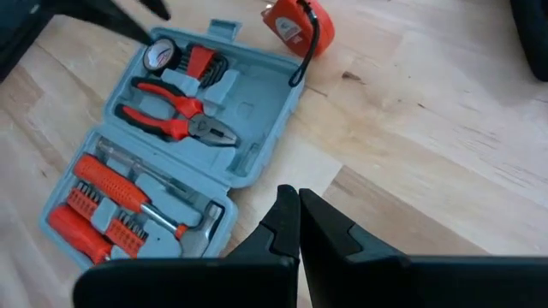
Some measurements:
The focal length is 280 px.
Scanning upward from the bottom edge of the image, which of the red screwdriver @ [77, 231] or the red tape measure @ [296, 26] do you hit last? the red tape measure
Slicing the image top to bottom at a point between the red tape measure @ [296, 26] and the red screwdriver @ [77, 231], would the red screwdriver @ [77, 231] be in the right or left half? left
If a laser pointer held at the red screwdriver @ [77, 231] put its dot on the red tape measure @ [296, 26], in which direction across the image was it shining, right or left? right
